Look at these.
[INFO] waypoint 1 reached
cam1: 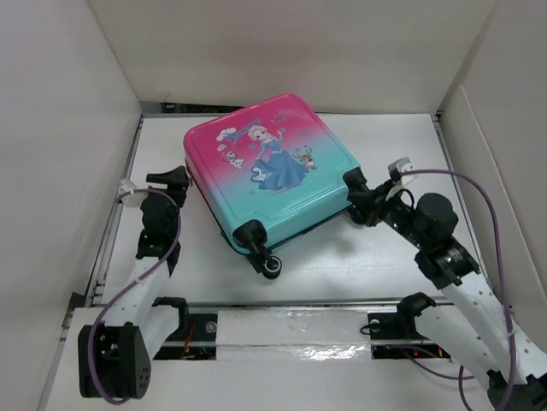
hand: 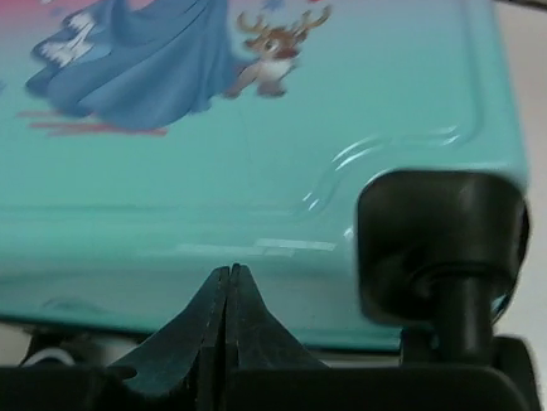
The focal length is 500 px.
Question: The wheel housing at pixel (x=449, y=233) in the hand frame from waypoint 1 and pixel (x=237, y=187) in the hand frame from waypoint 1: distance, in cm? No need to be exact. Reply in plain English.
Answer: The distance of the wheel housing at pixel (x=449, y=233) in the hand frame from waypoint 1 from pixel (x=237, y=187) in the hand frame from waypoint 1 is about 9 centimetres.

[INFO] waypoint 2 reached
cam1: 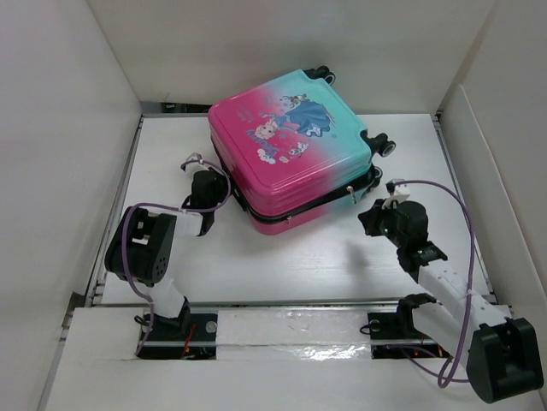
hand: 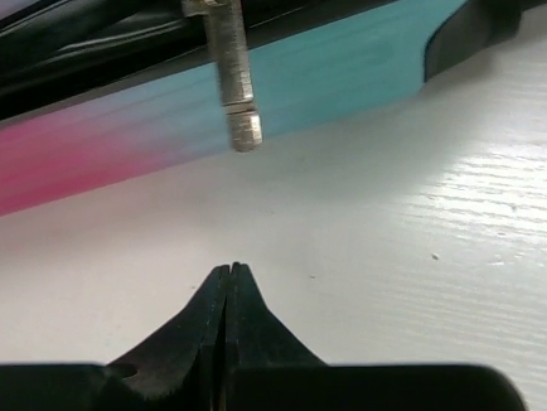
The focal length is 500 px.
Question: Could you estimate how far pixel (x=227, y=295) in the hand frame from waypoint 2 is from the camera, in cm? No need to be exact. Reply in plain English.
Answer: Along the camera's viewing axis, pixel (x=227, y=295) in the hand frame from waypoint 2 is 12 centimetres out.

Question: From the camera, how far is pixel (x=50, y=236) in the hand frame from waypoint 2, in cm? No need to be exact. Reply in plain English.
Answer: The camera depth at pixel (x=50, y=236) in the hand frame from waypoint 2 is 28 centimetres.

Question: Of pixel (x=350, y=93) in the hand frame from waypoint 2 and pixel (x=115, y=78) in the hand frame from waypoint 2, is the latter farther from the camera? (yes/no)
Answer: no

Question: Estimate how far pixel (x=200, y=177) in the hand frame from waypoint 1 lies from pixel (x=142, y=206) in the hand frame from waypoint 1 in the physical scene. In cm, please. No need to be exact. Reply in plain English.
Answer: The distance of pixel (x=142, y=206) in the hand frame from waypoint 1 from pixel (x=200, y=177) in the hand frame from waypoint 1 is about 3 centimetres.

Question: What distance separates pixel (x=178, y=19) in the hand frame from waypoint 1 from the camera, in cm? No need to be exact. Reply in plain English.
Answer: The camera sees pixel (x=178, y=19) in the hand frame from waypoint 1 at a depth of 29 centimetres.

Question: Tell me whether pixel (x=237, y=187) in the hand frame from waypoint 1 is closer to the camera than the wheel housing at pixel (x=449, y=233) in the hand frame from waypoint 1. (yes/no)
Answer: no

